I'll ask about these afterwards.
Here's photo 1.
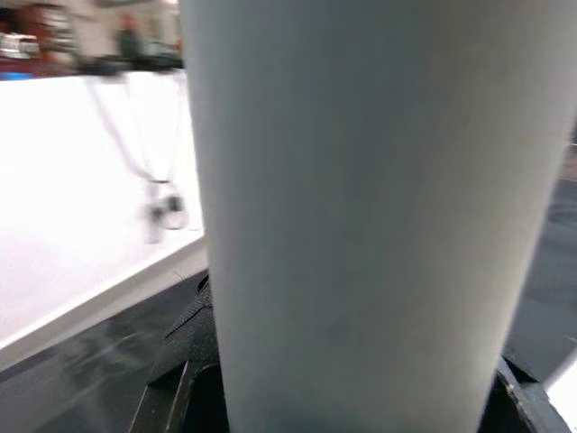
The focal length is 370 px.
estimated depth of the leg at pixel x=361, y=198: 0.04 metres
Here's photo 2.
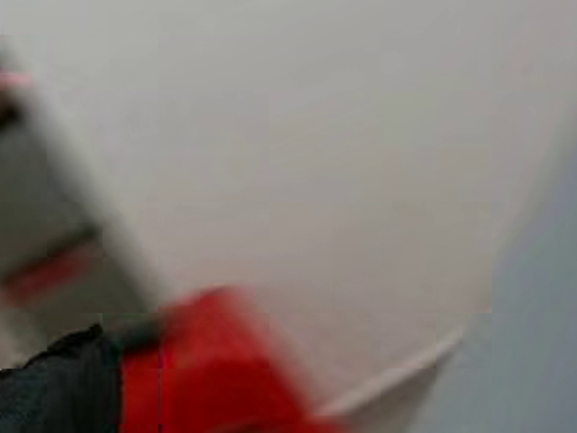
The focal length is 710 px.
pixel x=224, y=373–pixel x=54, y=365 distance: 0.89 metres
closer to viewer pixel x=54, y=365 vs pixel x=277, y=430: pixel x=54, y=365
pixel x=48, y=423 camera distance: 0.07 metres
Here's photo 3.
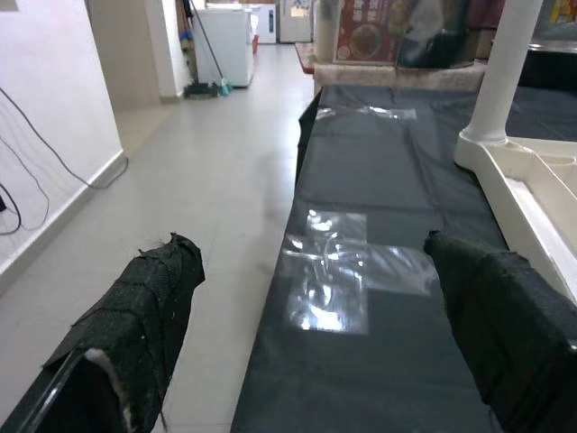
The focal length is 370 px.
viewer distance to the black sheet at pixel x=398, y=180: 0.42 metres
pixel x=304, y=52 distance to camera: 1.25 metres
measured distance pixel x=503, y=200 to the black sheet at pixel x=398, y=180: 0.11 metres
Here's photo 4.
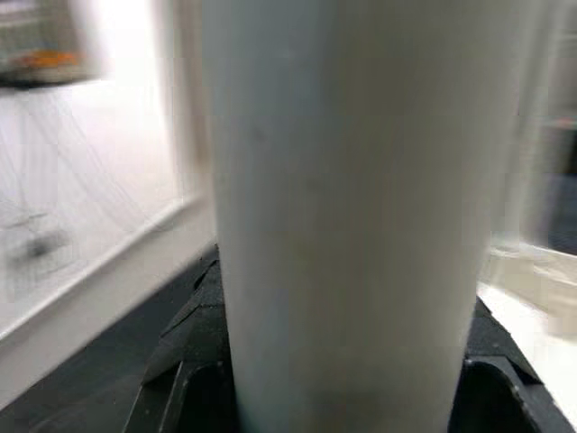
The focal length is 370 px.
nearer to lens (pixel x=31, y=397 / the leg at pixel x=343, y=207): the leg at pixel x=343, y=207
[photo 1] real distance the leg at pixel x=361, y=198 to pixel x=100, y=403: 0.31 metres
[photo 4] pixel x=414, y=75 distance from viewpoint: 0.04 metres
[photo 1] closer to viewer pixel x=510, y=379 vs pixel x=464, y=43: pixel x=464, y=43
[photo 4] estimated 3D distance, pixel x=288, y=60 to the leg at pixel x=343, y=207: 0.02 metres
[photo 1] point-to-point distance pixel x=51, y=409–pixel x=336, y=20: 0.33 metres
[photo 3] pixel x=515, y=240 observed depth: 0.31 metres
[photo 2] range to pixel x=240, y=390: 0.96 metres
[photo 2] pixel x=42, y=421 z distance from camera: 0.07 metres
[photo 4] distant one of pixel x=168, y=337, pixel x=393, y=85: pixel x=168, y=337
